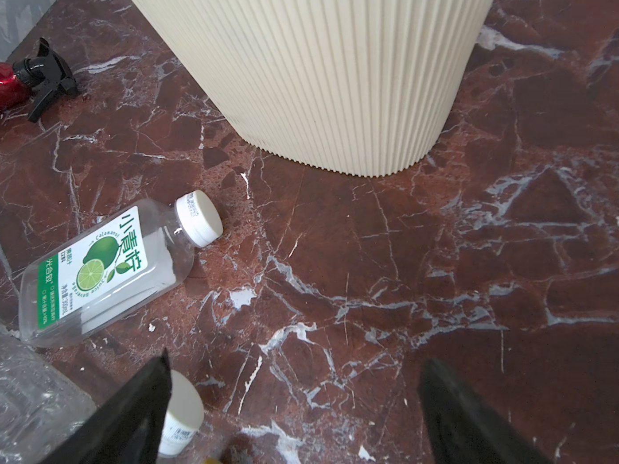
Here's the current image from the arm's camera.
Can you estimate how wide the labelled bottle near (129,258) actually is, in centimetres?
Just about 7.0 cm.

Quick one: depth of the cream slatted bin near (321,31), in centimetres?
Maybe 12.4 cm.

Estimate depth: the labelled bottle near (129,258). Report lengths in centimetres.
Maybe 21.7 cm.

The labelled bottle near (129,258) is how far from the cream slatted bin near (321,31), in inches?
approx 7.5 in

